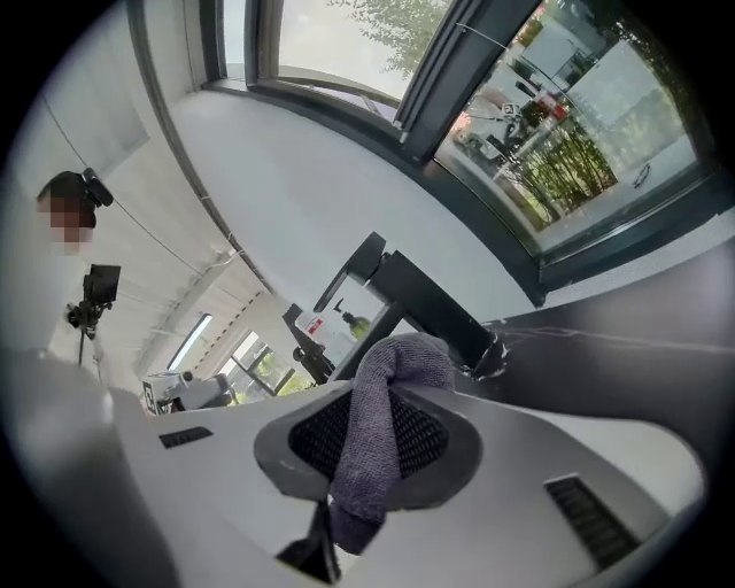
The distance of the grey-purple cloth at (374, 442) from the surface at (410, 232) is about 42 cm.
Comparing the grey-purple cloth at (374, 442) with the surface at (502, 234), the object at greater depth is the surface at (502, 234).
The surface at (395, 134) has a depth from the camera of 38 cm.
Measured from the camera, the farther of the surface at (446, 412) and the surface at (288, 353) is the surface at (288, 353).
